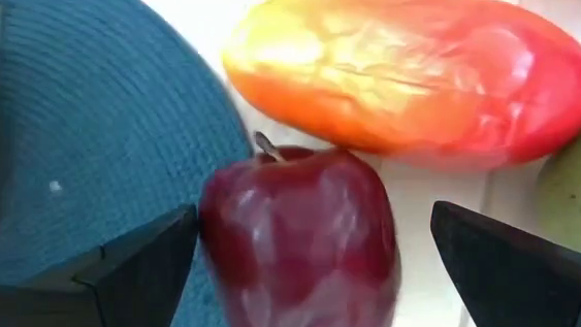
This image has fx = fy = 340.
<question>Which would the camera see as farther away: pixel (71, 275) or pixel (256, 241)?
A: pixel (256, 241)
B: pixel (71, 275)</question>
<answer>A</answer>
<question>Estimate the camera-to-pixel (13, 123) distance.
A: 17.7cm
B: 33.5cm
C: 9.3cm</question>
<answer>A</answer>
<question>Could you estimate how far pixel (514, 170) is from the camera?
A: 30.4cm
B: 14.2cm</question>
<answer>B</answer>
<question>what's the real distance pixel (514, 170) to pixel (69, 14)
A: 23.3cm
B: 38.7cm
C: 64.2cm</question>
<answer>A</answer>
